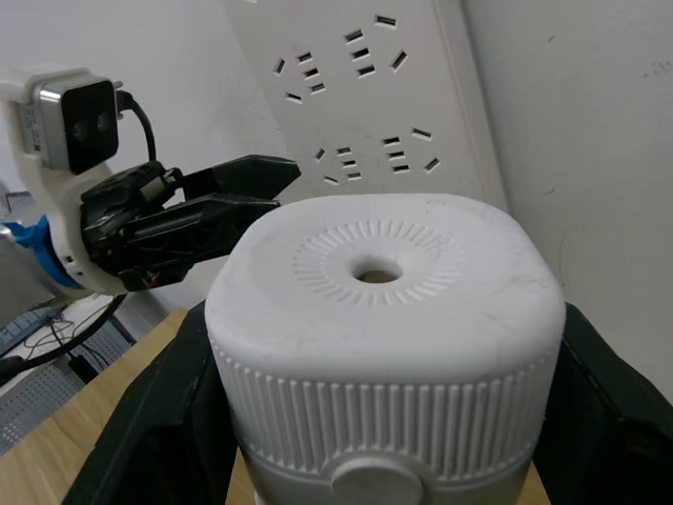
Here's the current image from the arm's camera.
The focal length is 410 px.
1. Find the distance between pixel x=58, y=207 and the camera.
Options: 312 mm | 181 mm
181 mm
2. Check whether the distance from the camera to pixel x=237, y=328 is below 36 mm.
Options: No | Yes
No
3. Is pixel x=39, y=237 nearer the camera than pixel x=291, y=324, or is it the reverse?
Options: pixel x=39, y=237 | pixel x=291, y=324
pixel x=291, y=324
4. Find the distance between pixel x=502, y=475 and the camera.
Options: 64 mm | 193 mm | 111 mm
64 mm
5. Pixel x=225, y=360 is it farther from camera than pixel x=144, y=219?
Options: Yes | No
No
